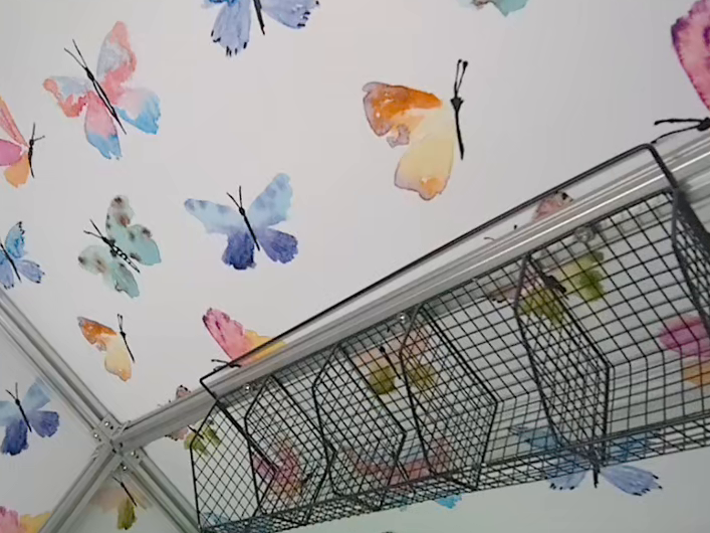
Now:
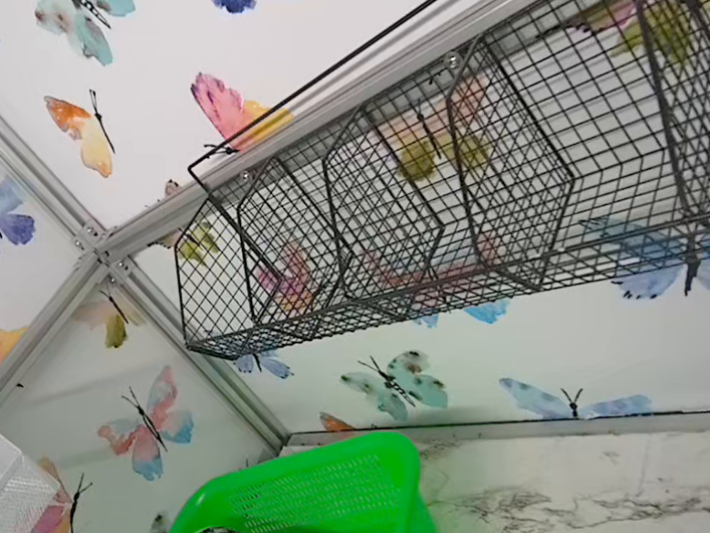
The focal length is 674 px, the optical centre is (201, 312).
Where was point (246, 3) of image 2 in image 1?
[248, 264]
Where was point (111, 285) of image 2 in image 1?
[124, 472]
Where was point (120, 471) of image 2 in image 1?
out of view
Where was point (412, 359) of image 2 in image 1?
out of view
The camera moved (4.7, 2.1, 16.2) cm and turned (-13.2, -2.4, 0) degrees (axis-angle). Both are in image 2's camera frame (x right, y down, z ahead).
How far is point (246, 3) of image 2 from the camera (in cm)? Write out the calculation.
In image 1: (248, 264)
Lens distortion: small, but non-square pixels can throw off triangulation
Depth ≈ 58.4 cm
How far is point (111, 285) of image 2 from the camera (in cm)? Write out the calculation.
In image 1: (124, 472)
Lens distortion: small, but non-square pixels can throw off triangulation
Depth ≈ 97.5 cm
